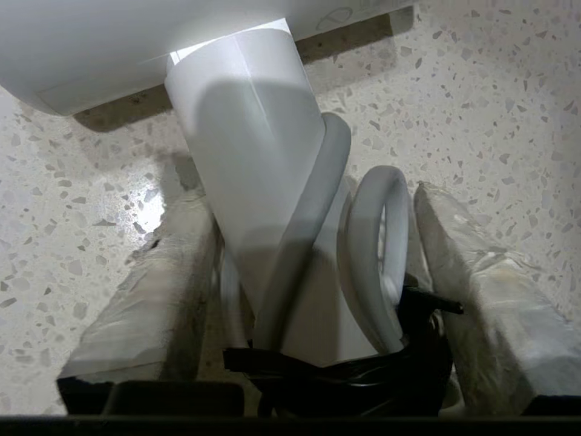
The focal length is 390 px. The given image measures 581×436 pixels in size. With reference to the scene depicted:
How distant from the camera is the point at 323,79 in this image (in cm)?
13.9

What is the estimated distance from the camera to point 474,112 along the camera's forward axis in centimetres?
15.1

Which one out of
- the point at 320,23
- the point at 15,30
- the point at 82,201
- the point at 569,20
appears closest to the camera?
the point at 15,30

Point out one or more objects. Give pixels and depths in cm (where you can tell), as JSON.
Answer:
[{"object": "black tie", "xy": [368, 375]}, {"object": "white hair dryer", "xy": [246, 151], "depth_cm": 8.6}, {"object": "looped white cord", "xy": [373, 241]}]

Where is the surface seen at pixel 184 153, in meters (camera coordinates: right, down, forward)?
(-0.036, -0.022, 0.130)

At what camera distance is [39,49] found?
7.3cm

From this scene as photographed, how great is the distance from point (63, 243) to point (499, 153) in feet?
0.53

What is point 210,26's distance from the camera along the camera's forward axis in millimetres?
82

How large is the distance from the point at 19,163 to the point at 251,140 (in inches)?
3.35

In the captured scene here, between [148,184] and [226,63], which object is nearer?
[226,63]

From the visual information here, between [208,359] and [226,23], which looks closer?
[226,23]

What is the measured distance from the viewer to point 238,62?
8.4 cm

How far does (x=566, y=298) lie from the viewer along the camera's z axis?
0.16m

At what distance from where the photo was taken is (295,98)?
88 millimetres

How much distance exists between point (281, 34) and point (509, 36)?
4.48 inches

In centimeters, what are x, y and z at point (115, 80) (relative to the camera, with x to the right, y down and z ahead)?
(-3.9, -3.1, 8.6)

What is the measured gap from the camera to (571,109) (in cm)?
16.0

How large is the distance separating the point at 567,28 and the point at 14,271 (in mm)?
225
